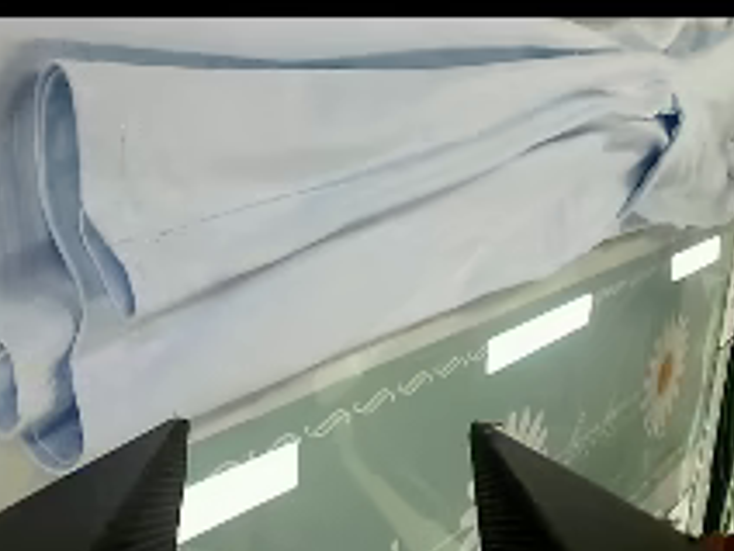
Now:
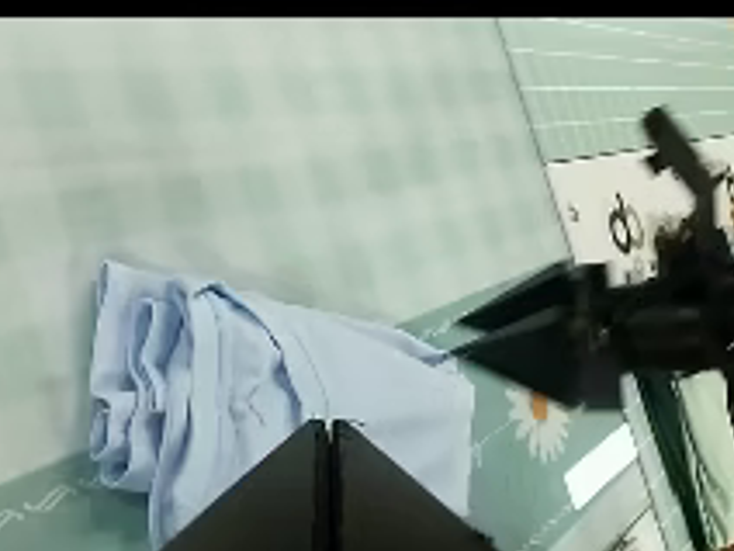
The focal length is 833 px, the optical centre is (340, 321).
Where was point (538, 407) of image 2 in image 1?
[663, 377]
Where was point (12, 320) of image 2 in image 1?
[300, 201]
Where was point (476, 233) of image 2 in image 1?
[690, 173]
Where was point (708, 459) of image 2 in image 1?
out of view
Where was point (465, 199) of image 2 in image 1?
[697, 130]
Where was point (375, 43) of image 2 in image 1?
out of view
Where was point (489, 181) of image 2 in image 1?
[720, 113]
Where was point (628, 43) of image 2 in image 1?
out of view
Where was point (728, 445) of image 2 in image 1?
out of view
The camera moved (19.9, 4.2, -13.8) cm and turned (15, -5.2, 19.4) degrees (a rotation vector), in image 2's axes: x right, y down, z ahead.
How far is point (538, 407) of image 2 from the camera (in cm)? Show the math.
In image 1: (663, 377)
Lens distortion: small
With the camera's turn undone = (663, 377) rotated by (-15, 5.2, -19.4) degrees = (805, 472)
Parallax in x = 805 - 538 = 267 px
Pixels from centre = 805 - 340 = 465 px
Depth = (focal length * move right - pixels from centre * move ahead) / parallax = (833 * 19.9 - 465 * (-13.8)) / 267 = (16576.7 - (-6417)) / 267 = 22993.7 / 267 = 86.1 cm
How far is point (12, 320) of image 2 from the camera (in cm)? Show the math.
In image 1: (300, 201)
Lens distortion: small
With the camera's turn undone = (300, 201) rotated by (-15, 5.2, -19.4) degrees = (374, 424)
Parallax in x = 374 - 12 = 362 px
Pixels from centre = 374 - 340 = 34 px
Depth = (focal length * move right - pixels from centre * move ahead) / parallax = (833 * 19.9 - 34 * (-13.8)) / 362 = (16576.7 - (-469.2)) / 362 = 17045.9 / 362 = 47.1 cm
